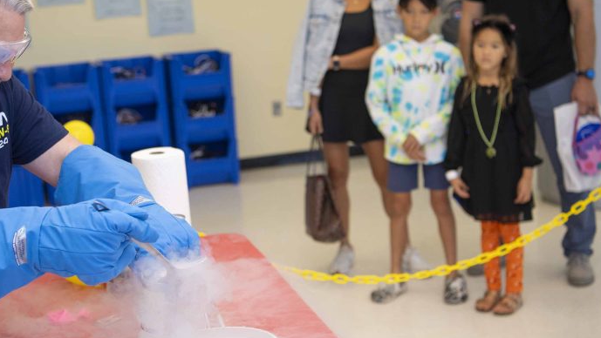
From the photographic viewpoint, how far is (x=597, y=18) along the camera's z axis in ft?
14.2

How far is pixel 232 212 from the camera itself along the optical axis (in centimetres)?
501

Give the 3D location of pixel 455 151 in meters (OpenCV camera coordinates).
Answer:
(0.62, -0.07, 3.33)

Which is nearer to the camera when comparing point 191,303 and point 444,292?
point 191,303

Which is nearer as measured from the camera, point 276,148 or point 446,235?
point 446,235

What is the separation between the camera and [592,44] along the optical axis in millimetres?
3438

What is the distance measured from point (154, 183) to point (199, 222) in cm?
307

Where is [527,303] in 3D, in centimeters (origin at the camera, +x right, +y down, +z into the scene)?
(93, 55, 345)

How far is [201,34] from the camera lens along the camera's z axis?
5.82m

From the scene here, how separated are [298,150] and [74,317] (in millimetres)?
4518

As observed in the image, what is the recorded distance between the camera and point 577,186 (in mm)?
3452

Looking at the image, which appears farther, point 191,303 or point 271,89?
point 271,89

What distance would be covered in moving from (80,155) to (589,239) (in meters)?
2.58

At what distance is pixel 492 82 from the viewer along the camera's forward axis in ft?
10.8

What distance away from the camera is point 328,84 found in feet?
12.3

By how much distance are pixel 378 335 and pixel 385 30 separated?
1.37 metres

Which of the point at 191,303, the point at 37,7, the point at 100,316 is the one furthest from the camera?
the point at 37,7

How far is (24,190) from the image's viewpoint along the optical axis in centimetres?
506

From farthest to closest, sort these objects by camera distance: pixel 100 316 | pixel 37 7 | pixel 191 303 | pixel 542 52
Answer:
pixel 37 7 → pixel 542 52 → pixel 100 316 → pixel 191 303

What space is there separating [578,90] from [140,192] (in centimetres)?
235

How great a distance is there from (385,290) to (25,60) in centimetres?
327

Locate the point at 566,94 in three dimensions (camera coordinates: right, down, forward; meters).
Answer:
(1.11, -0.31, 3.50)

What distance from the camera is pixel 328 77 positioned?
3.76 meters
